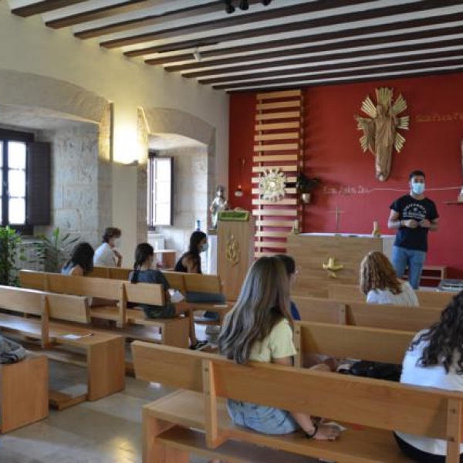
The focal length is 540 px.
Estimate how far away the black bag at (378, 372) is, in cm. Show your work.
Edge pixels: (350, 366), (400, 374)
True size ≈ 27.6 cm
Size in the image = √((400 - 350)² + (374 - 366)²) = 51 px
Distance from the camera = focal length × true size / size in the image = 540 × 27.6 / 51 = 292.2 cm
